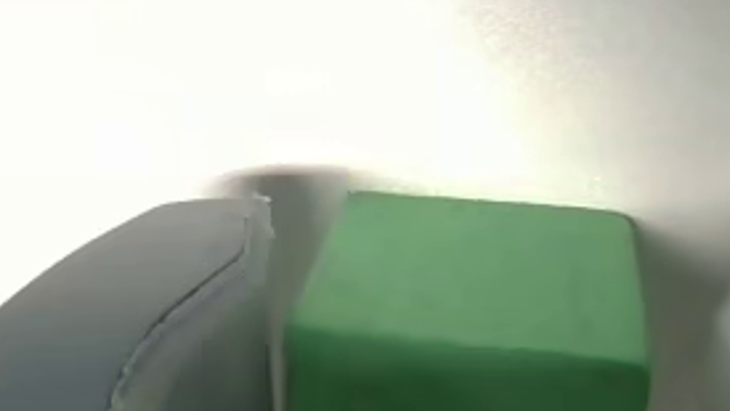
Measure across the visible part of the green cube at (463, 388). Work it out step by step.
Physical size ~ 4.1 cm
Endpoints: (276, 403), (652, 373)
Size in the image = sqrt((652 - 276)**2 + (403 - 373)**2) = 377 px
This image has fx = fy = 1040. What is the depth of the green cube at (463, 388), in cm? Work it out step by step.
Distance from the camera = focal length * physical size / size in the image = 1040 * 4.1 / 377 = 11.3 cm
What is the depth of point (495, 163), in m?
0.14
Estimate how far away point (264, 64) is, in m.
0.14
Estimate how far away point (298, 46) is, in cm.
14.1
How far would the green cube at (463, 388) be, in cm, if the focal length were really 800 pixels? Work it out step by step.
Distance from the camera = focal length * physical size / size in the image = 800 * 4.1 / 377 = 8.7 cm
